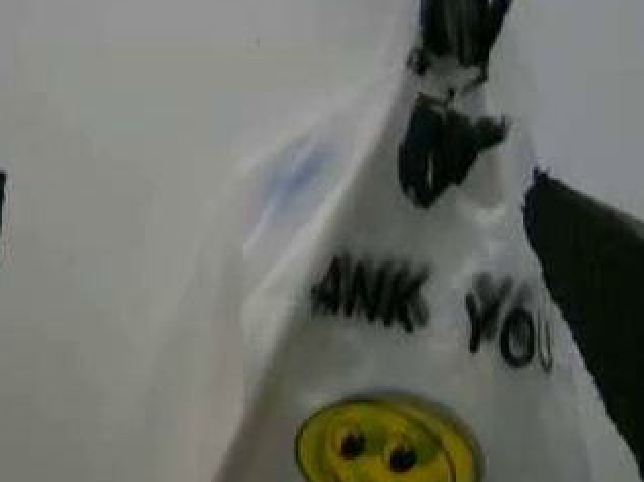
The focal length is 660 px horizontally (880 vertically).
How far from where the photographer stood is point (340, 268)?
439 mm

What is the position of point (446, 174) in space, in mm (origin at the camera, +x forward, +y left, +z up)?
(451, -79, 33)

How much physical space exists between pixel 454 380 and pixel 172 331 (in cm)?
19.1

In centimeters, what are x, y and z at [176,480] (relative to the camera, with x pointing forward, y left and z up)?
(42.0, 9.3, -11.5)

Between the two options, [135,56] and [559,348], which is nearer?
[135,56]

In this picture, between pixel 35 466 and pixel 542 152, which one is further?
pixel 542 152

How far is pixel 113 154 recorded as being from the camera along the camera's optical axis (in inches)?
14.76

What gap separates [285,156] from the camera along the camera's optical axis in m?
0.42

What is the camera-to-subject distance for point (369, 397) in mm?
462

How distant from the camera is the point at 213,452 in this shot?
42.6 centimetres

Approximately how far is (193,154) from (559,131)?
0.27 metres

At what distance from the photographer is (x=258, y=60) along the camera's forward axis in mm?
405

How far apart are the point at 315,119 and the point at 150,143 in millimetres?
107

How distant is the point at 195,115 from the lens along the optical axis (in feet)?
1.29

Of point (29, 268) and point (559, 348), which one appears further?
point (559, 348)

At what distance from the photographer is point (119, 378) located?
15.57 inches

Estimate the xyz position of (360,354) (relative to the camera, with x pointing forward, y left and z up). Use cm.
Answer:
(45.9, -2.4, -5.7)

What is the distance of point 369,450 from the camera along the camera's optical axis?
18.10 inches

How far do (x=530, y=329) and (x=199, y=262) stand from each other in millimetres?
221

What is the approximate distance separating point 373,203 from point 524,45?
0.14 m

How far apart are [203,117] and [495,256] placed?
20.5 cm
